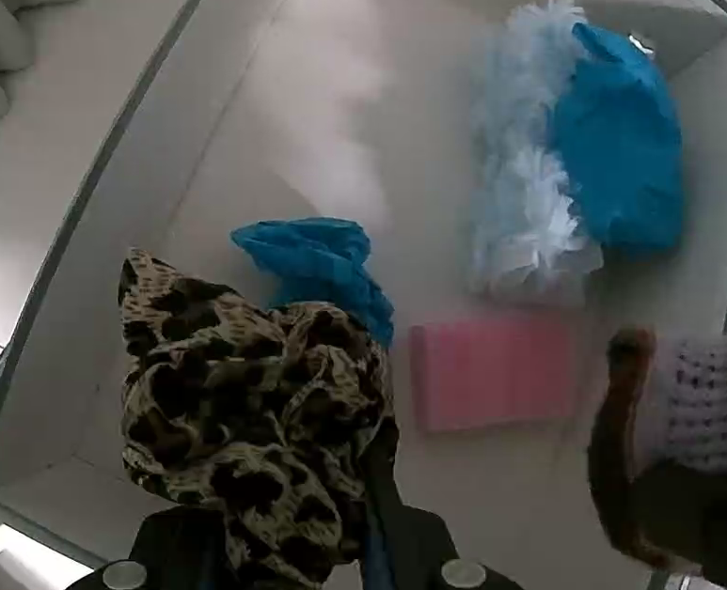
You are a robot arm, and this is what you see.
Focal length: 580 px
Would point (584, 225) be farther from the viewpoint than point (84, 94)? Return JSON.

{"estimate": false}

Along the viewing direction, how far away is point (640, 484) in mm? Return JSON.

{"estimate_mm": 103}

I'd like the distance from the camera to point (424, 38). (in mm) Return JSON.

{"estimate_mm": 265}

